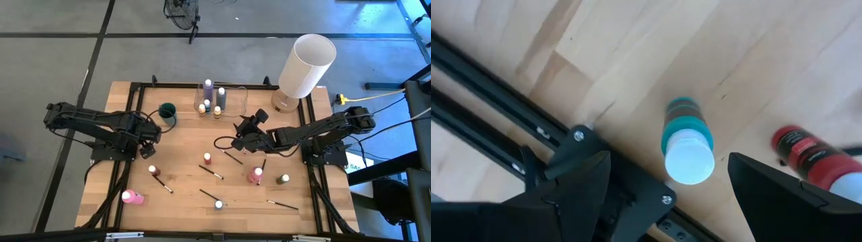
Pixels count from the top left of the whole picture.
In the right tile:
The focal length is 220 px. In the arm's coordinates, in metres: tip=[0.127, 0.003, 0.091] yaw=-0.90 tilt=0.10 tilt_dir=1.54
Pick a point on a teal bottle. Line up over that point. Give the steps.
Teal bottle: at (686, 140)
Spot straight below the gripper: (668, 152)
Offset right in the picture ≈ 0.009 m
Offset up in the picture ≈ 0.007 m
Picture right, in the arm's axes = (cos(yaw), sin(yaw)) = (cos(-0.90), sin(-0.90)) = (0.622, -0.783)
Picture up, in the arm's axes = (-sin(yaw), cos(yaw)) = (0.783, 0.622)
Move = offset right × picture right + offset up × picture up = 0.009 × (0.622, -0.783) + 0.007 × (0.783, 0.622) = (0.011, -0.003) m
Target = tip + move = (0.127, 0.003) + (0.011, -0.003) = (0.138, 0.000) m
Distance to move = √(0.011² + (-0.003)²) = 0.011 m
Lined up before the move (within 0.02 m)? 0.011 < 0.02, so yes
